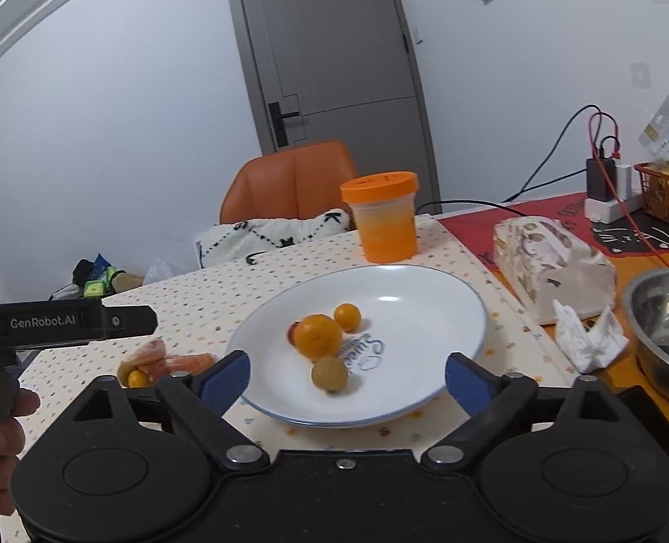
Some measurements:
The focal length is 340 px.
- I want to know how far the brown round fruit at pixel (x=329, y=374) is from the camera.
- Roughly 241 mm.
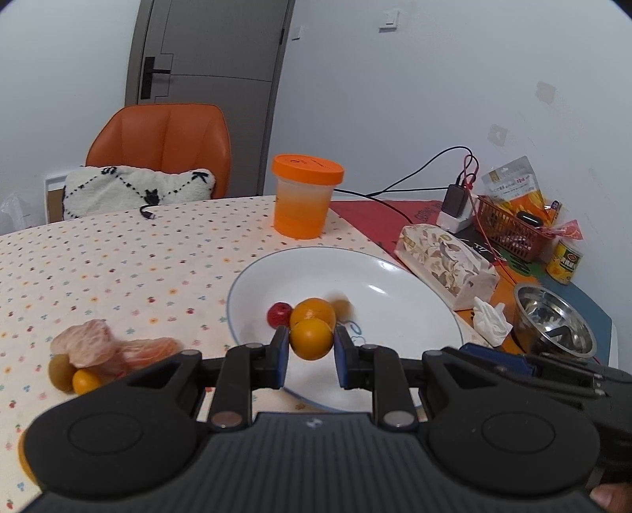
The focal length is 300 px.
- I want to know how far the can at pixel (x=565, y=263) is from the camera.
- Roughly 482 mm.
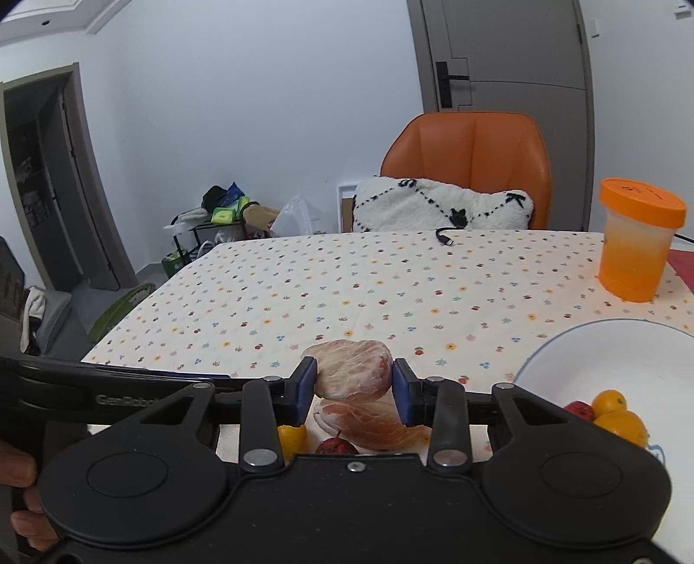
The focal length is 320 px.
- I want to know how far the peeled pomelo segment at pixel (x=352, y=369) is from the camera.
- Roughly 127 mm.
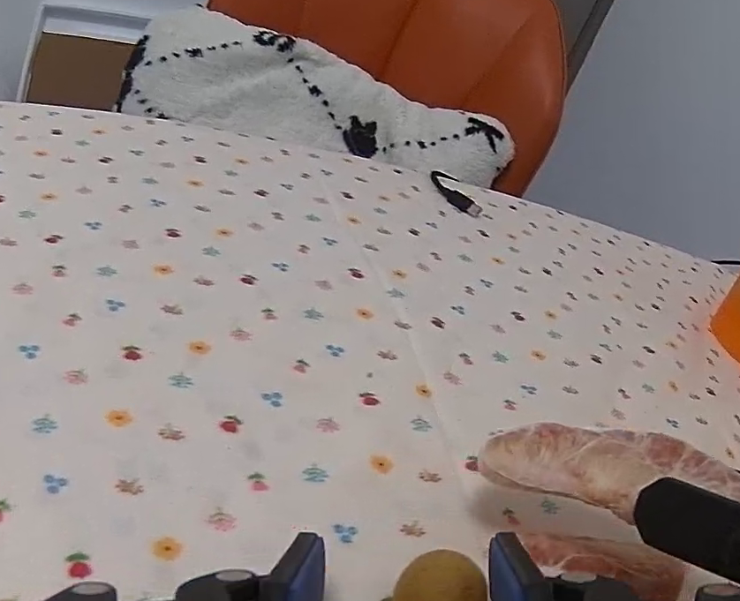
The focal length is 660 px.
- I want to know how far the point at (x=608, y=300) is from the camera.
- Roughly 400 mm.
